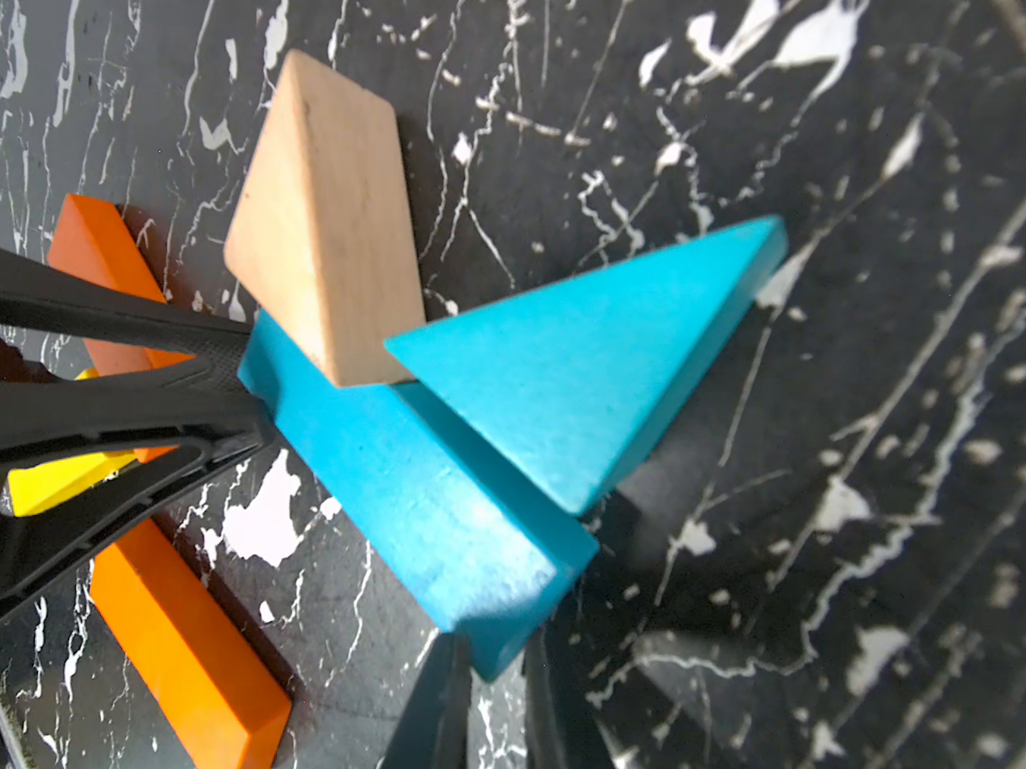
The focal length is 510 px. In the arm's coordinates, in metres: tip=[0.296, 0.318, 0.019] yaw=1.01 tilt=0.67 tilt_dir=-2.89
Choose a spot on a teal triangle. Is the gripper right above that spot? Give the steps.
Teal triangle: at (569, 368)
Where the gripper would land: (528, 631)
Gap right in the image ≈ 0.022 m
Gap up in the image ≈ 0.052 m
Image right, in the arm's axes = (cos(yaw), sin(yaw)) = (cos(1.01), sin(1.01)) = (0.532, 0.847)
Image up, in the arm's axes = (-sin(yaw), cos(yaw)) = (-0.847, 0.532)
Move = gap right × image right + gap up × image up = 0.022 × (0.532, 0.847) + 0.052 × (-0.847, 0.532) = (-0.032, 0.046) m
Goal = tip + move = (0.296, 0.318) + (-0.032, 0.046) = (0.264, 0.364) m
Length of the move = √((-0.032)² + 0.046²) = 0.056 m
Lined up (within 0.02 m)? 0.056 ≥ 0.02, so no
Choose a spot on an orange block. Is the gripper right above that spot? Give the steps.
Orange block: at (225, 703)
Where the gripper would land: (528, 631)
Gap right in the image ≈ -0.083 m
Gap up in the image ≈ -0.035 m
Image right, in the arm's axes = (cos(yaw), sin(yaw)) = (cos(1.01), sin(1.01)) = (0.532, 0.847)
Image up, in the arm's axes = (-sin(yaw), cos(yaw)) = (-0.847, 0.532)
Move = gap right × image right + gap up × image up = -0.083 × (0.532, 0.847) + (-0.035) × (-0.847, 0.532) = (-0.015, -0.089) m
Goal = tip + move = (0.296, 0.318) + (-0.015, -0.089) = (0.281, 0.229) m
Length of the move = √((-0.015)² + (-0.089)²) = 0.090 m
Lined up (within 0.02 m)? 0.090 ≥ 0.02, so no
